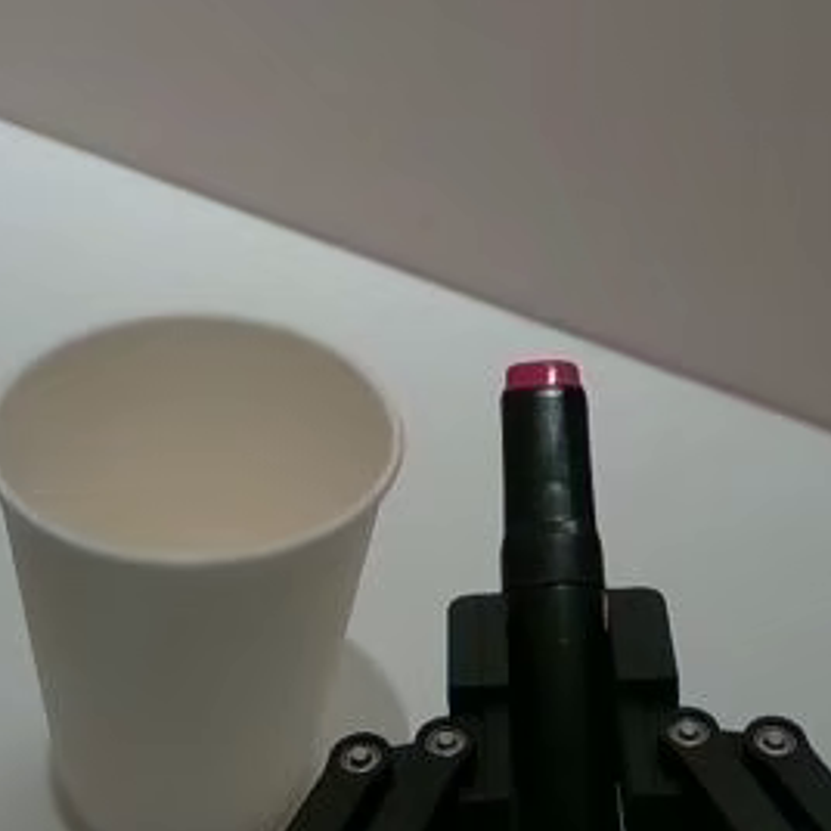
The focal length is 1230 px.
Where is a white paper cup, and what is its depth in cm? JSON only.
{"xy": [193, 469], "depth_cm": 29.9}
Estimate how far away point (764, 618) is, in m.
0.403
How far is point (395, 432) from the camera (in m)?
0.271
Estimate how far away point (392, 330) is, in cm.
51.6
